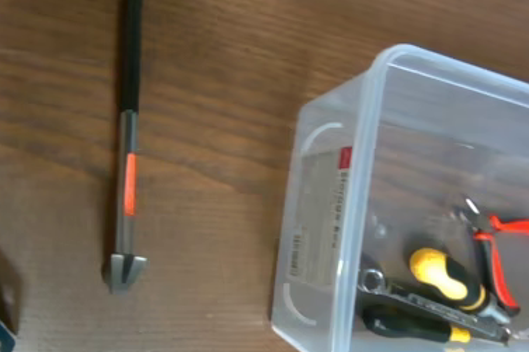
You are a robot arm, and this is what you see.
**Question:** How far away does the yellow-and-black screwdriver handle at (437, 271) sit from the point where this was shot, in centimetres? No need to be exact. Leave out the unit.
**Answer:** 33

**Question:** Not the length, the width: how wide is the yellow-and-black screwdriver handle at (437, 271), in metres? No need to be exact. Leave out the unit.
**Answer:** 0.03

